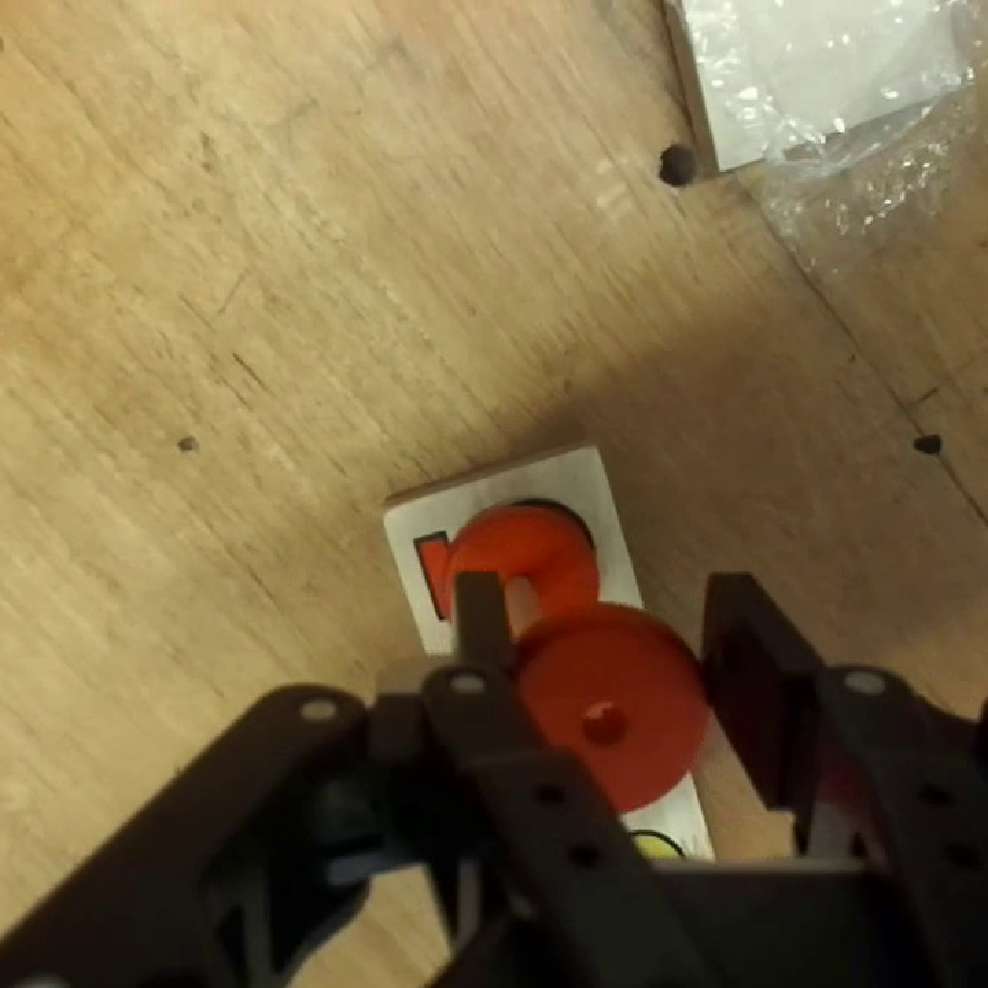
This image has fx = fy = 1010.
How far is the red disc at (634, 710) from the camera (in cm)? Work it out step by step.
Physical size ≈ 3.2 cm
Edges: (544, 620), (690, 766)
Size in pixels = sqrt((690 - 544)^2 + (766 - 620)^2) = 206 px
Distance from the camera = focal length * physical size / size in pixels = 1010 * 3.2 / 206 = 15.7 cm
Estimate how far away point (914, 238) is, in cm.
23.3
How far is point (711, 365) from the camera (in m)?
0.24
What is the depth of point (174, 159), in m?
0.23
